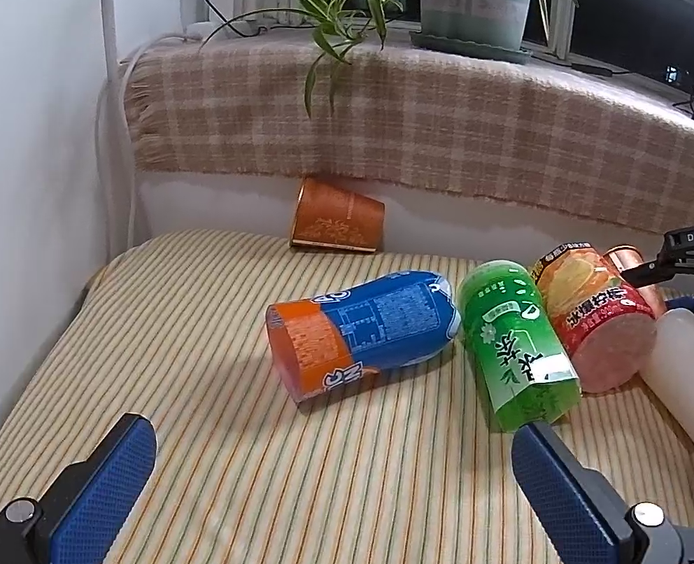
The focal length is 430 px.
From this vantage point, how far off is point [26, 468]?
Roughly 20.7 cm.
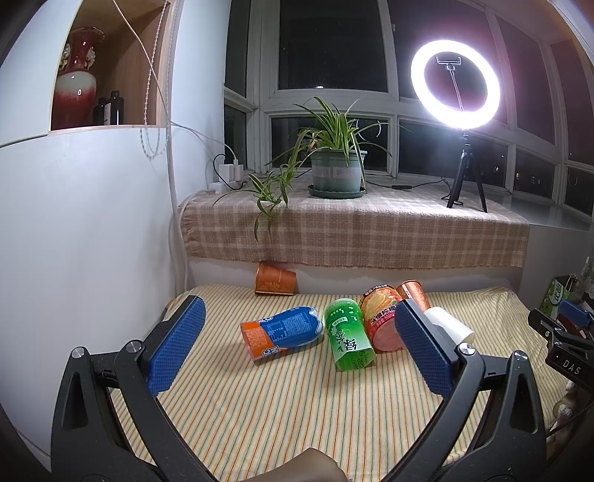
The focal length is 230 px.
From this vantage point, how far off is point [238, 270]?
Roughly 52.7 cm.
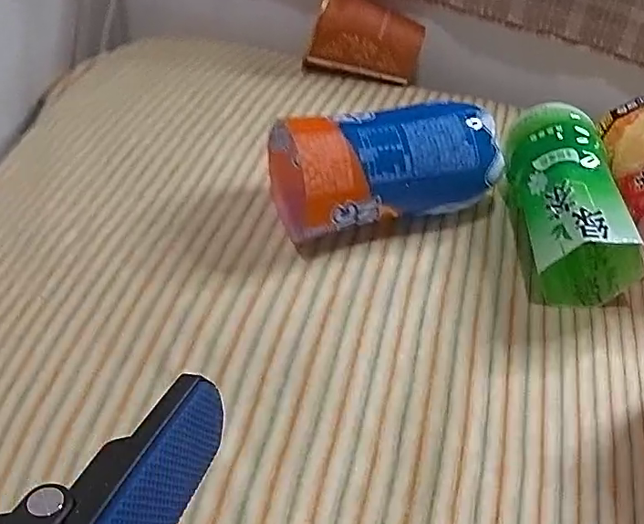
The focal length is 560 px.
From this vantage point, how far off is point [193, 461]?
Roughly 10.3 cm.
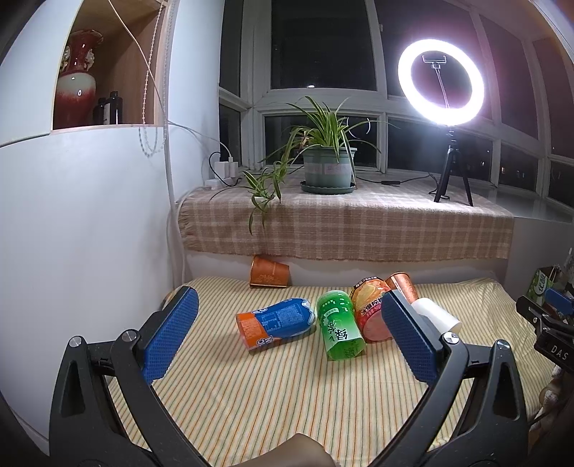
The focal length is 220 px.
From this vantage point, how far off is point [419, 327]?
Roughly 7.1 cm.
